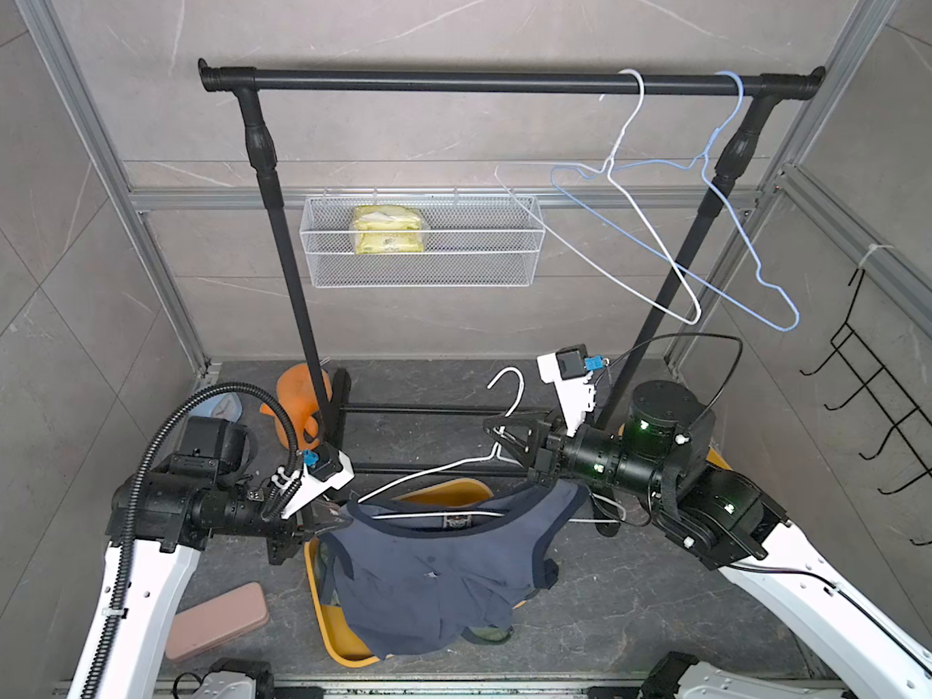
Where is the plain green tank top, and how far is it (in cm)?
(490, 633), 76.5 cm
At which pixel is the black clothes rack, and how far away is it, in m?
(735, 156), 0.577 m
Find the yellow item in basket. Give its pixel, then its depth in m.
(379, 229), 0.887 m
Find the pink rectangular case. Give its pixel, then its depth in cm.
(194, 628), 84.4 cm
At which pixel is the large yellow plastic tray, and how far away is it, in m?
(345, 644), 0.815 m
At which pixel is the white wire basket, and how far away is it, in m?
(375, 240), 0.879 m
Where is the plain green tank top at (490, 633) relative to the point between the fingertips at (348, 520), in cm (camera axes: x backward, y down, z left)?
-12.4, 20.4, -20.3
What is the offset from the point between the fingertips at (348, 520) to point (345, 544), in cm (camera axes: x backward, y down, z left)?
-2.2, 3.8, 0.7
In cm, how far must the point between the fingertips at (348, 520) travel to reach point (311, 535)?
9.3
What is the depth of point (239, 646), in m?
0.82
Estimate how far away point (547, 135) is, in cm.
85.6
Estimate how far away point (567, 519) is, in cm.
65.8
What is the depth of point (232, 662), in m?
0.68
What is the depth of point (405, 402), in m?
1.16
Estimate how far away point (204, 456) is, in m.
0.51
